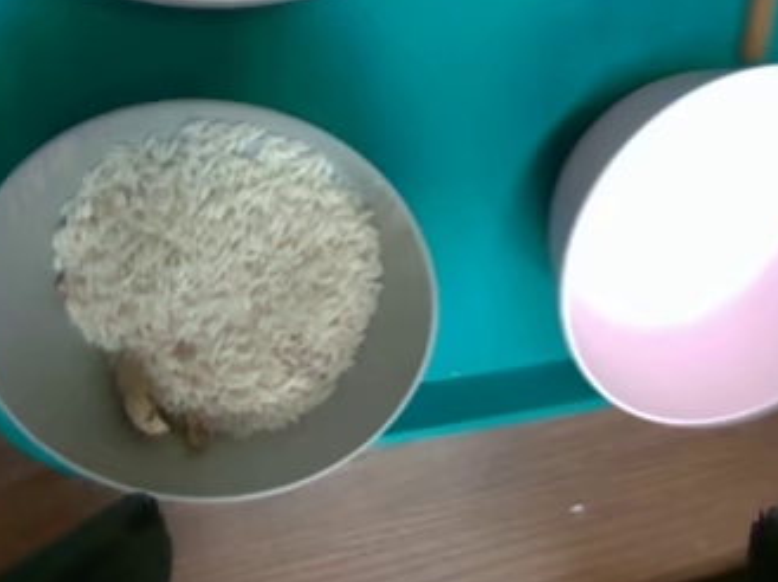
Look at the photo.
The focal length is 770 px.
1. Which way should a virtual pan shift the view, left or right, so that the pink bowl @ column 741, row 202 drifts toward the edge?
left
2. If the left and right halves of the photo were swapped, would the part of the pink bowl @ column 741, row 202 end up in the right half?
no
